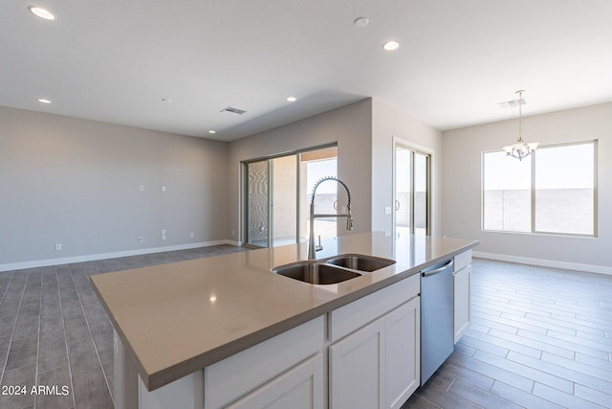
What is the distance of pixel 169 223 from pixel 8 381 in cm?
494

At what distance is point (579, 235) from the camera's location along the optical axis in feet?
15.8

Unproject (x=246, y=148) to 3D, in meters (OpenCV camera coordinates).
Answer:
(-1.55, -1.44, 7.05)

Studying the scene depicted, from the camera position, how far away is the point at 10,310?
310cm

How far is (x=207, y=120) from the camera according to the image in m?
5.57

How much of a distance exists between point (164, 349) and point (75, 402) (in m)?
1.73

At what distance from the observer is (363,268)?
184cm

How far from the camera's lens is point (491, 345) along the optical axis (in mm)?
2381

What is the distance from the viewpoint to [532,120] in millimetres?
5234

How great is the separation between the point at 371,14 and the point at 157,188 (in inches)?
231

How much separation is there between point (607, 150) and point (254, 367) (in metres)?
6.51

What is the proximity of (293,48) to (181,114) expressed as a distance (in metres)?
3.18

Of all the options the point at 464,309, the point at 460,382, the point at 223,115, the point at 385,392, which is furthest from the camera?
the point at 223,115

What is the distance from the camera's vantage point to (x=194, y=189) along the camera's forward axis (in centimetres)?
704

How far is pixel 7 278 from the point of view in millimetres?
4344

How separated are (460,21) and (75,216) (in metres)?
6.91

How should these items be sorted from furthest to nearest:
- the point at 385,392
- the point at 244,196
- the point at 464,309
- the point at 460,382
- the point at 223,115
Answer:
the point at 244,196 → the point at 223,115 → the point at 464,309 → the point at 460,382 → the point at 385,392

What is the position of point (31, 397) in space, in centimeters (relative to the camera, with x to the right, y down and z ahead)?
(-177, 124, 175)

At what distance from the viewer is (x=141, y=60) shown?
3172 mm

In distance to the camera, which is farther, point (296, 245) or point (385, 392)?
point (296, 245)

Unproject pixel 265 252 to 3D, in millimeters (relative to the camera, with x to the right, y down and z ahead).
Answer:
(-284, 334, 1896)

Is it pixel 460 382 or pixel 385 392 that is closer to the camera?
pixel 385 392

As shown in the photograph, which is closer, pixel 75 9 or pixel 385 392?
pixel 385 392
